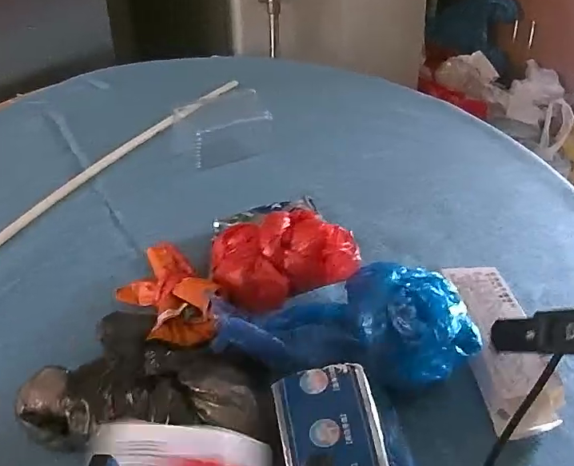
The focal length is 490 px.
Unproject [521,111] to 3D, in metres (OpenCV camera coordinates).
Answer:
(0.671, -0.371, 1.263)

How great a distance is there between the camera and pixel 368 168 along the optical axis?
44.2cm

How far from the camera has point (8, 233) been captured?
1.137 feet

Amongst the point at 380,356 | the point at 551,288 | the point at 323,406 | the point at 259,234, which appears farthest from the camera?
the point at 551,288

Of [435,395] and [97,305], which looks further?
[97,305]

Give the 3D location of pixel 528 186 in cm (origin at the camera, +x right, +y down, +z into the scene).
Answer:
(24.2, -5.7, 45.1)

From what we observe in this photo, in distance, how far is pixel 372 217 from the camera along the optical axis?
1.254ft

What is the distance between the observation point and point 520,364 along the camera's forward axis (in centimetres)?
24.6

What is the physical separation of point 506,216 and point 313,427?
0.301 m

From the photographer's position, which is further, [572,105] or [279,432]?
[572,105]

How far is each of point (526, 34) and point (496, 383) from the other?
4.991ft

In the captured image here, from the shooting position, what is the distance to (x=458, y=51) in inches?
56.95

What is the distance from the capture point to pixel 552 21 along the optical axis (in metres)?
1.292

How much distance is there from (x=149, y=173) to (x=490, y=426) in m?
0.335

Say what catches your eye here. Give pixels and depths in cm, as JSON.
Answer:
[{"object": "round table", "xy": [366, 177], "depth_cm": 43.0}]

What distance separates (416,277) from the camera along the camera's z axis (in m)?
0.242

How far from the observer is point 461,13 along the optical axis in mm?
1470

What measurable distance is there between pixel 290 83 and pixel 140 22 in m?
0.930
